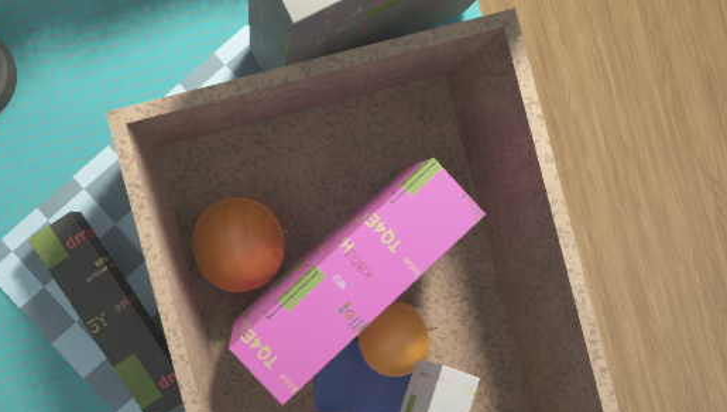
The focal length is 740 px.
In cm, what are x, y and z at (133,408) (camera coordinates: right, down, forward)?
(-21.3, 18.8, 66.7)

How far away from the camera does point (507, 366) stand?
0.72 metres

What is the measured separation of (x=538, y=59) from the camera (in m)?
1.64

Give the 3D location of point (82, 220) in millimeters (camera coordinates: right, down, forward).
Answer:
(-252, 13, 647)

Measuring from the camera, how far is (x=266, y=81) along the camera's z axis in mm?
523

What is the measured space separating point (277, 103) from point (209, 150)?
0.10 metres

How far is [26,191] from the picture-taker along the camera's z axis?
2.167ft

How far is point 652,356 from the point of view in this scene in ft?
5.45

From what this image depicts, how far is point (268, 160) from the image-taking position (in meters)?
0.69

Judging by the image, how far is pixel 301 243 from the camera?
2.267ft

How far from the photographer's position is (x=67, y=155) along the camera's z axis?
0.67 m
